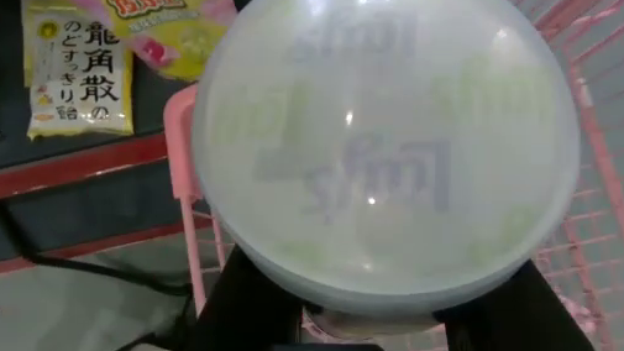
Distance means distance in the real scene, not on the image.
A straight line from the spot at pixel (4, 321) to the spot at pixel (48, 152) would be 72.4 cm long.
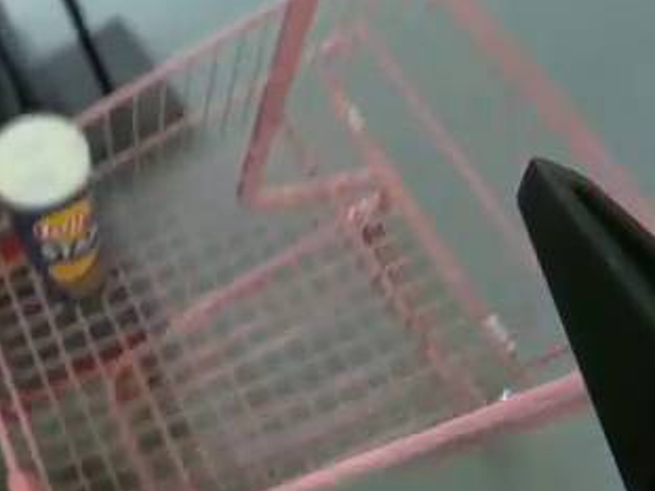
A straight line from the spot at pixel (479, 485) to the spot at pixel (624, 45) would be 95.7 cm long.
